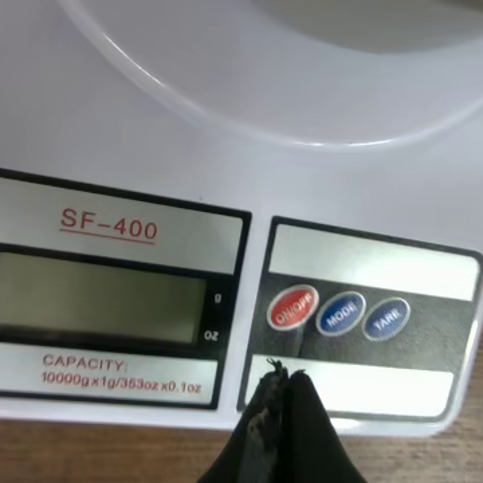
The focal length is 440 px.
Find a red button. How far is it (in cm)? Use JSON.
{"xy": [295, 302], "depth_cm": 12.3}
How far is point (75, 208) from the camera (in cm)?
10.6
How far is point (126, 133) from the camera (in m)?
0.107
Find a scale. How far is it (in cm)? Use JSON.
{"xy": [220, 180], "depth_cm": 11.3}
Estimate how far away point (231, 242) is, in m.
0.116
